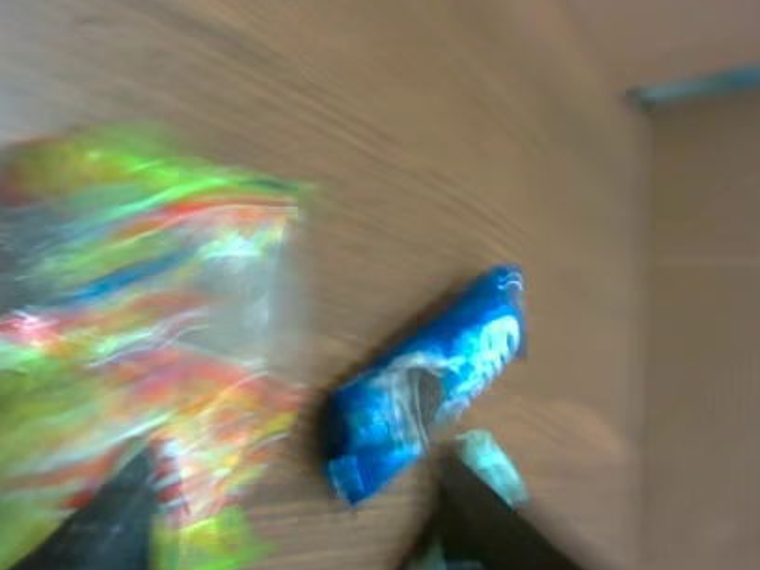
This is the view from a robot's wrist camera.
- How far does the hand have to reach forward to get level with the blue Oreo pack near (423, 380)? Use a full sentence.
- For the fingertips to be even with the blue Oreo pack near (423, 380), the arm must advance 0.190m.
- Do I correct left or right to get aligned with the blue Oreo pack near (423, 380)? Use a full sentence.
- With the gripper as reference, the blue Oreo pack near (423, 380) sits to the right.
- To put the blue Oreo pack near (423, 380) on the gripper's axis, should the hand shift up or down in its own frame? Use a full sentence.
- For pointing at the blue Oreo pack near (423, 380), the required vertical shift in the end effector's frame is down.
